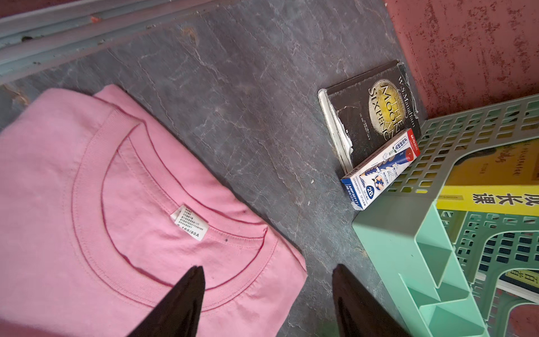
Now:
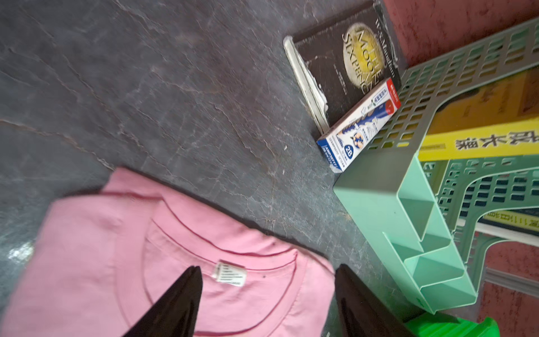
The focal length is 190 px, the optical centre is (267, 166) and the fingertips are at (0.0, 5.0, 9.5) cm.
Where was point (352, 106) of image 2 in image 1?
[374, 150]
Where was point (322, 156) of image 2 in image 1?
[345, 193]
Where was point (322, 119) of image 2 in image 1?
[347, 159]
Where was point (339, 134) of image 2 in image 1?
[362, 175]
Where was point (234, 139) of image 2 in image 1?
[270, 170]
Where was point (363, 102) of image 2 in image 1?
[385, 148]
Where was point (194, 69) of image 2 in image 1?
[247, 111]
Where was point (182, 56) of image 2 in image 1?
[239, 100]
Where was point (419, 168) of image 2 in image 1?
[437, 215]
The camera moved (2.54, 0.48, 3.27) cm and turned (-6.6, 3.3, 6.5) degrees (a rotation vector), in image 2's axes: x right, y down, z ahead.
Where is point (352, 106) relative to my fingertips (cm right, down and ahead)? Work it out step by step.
Same point in image 1: (374, 150)
Lens distortion: small, but non-square pixels can throw off triangulation
Estimated depth ≈ 28.0 cm
Right of the camera ≈ 12.5 cm
Down from the camera ≈ -8.4 cm
Offset = (right, down, depth) - fingertips = (12.5, -8.4, 28.0) - (0.0, 5.0, 9.5) = (12.5, -13.4, 18.5) cm
Between the fingers? no
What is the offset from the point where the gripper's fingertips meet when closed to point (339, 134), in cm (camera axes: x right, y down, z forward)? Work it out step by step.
Same point in image 1: (362, 175)
Lens distortion: small
Corrected for the turn = (362, 175) rotated by (6.6, -3.3, -6.5) degrees = (348, 143)
Parallax in x = 348 - 339 = 9 px, too small to triangulate
Estimated depth ≈ 24.0 cm
Right of the camera ≈ 9.1 cm
Down from the camera ≈ -3.8 cm
Offset = (right, down, depth) - fingertips = (9.1, -3.8, 24.0) - (0.0, 5.0, 9.5) = (9.1, -8.8, 14.5) cm
Between the fingers? no
